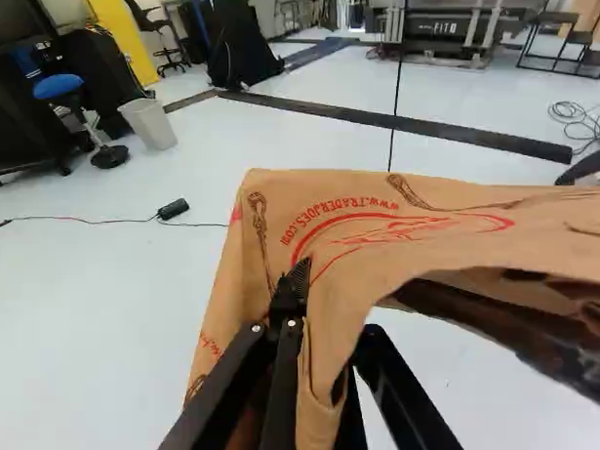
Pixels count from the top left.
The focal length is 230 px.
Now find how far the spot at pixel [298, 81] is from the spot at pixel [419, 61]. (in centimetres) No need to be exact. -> Close to 206 centimetres.
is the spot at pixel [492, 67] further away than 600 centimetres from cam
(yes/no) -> no
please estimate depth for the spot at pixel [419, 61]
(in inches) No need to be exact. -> Depth: 147 inches.
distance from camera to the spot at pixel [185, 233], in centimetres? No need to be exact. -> The camera is 143 centimetres from the spot at pixel [185, 233].
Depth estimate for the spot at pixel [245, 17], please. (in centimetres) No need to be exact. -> The camera is 312 centimetres from the spot at pixel [245, 17].
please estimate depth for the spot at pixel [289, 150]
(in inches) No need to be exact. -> The spot at pixel [289, 150] sits about 80 inches away.
